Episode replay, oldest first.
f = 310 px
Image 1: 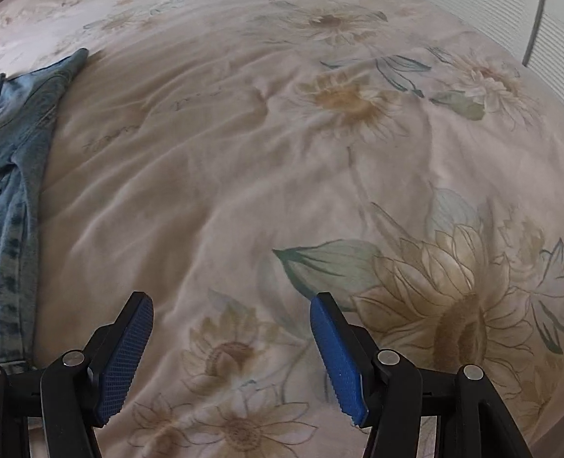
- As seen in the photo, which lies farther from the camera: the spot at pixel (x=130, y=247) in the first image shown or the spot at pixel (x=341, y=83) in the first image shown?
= spot at pixel (x=341, y=83) in the first image shown
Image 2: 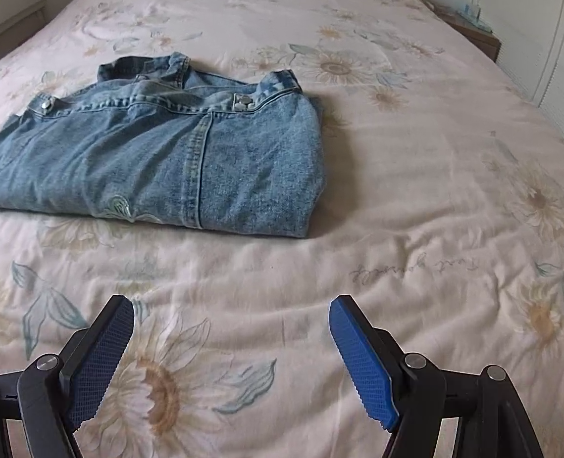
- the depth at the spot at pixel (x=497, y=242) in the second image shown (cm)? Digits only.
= 27
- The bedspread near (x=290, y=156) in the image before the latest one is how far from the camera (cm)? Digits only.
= 20
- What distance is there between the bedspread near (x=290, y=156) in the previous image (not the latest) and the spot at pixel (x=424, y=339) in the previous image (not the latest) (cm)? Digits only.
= 14
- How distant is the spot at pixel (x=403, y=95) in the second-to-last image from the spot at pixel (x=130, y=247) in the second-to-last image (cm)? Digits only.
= 25
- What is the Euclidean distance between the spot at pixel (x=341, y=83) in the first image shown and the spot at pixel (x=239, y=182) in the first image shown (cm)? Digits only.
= 14
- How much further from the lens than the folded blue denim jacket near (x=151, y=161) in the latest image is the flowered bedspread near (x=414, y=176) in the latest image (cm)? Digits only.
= 5
